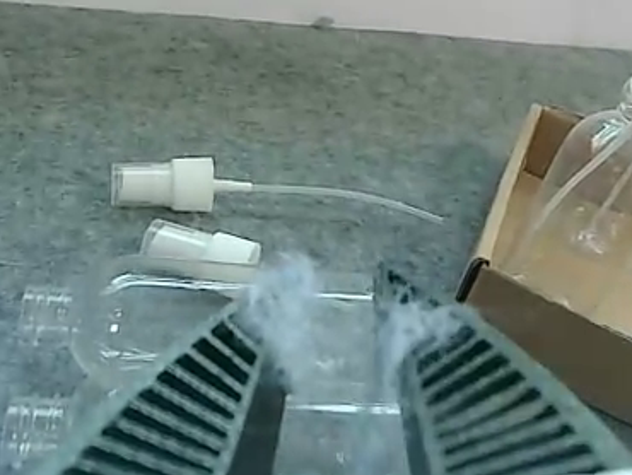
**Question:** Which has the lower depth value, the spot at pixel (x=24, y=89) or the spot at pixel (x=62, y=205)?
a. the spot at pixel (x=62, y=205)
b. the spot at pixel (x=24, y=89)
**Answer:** a. the spot at pixel (x=62, y=205)

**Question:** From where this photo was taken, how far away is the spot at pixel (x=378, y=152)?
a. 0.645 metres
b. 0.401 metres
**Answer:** b. 0.401 metres

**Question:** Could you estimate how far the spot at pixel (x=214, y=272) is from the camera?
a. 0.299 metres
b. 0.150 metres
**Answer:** a. 0.299 metres

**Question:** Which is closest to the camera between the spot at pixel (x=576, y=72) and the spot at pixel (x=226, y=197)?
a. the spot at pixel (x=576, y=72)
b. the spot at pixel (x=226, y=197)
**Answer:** b. the spot at pixel (x=226, y=197)

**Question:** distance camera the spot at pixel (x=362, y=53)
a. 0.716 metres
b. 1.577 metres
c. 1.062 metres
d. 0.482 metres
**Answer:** d. 0.482 metres

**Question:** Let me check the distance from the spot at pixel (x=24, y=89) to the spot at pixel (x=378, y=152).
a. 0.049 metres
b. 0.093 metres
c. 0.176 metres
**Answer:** c. 0.176 metres

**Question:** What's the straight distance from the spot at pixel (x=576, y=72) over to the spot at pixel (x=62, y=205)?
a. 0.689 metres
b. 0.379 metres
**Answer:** b. 0.379 metres

